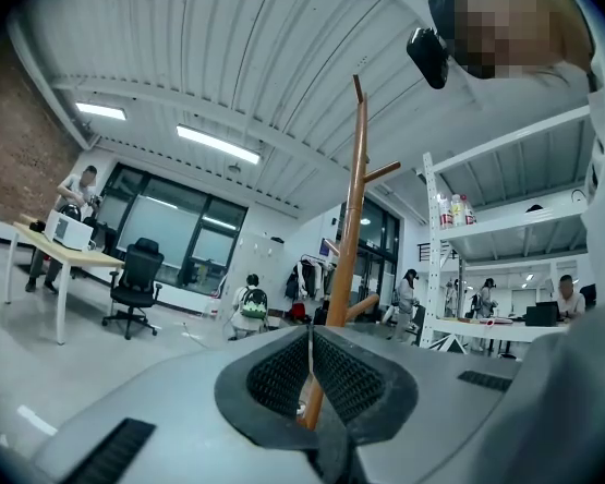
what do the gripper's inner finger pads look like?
They're black with a textured, mesh-like surface.
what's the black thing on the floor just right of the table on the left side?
That's a black office chair.
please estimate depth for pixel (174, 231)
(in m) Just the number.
3.2
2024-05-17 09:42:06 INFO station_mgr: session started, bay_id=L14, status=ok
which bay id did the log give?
The bay id is L14.
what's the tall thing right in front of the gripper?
It's a brown wooden pole with pegs sticking out, like a coat stand.
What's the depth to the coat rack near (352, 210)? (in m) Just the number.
0.3
